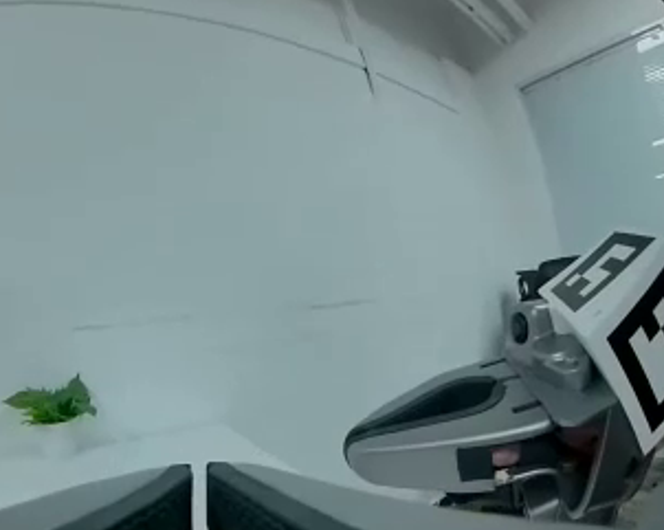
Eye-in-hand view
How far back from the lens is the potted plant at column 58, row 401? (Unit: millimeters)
about 496 mm
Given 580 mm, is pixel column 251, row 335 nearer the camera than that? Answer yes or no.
no
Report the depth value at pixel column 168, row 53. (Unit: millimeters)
about 881 mm
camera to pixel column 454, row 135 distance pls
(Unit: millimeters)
about 1777 mm
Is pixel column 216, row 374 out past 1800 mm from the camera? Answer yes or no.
no
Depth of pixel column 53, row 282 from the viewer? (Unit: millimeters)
about 577 mm
